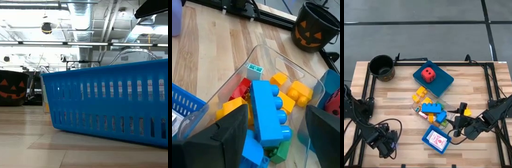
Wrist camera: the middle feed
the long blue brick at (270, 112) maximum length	13cm
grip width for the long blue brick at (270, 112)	6cm
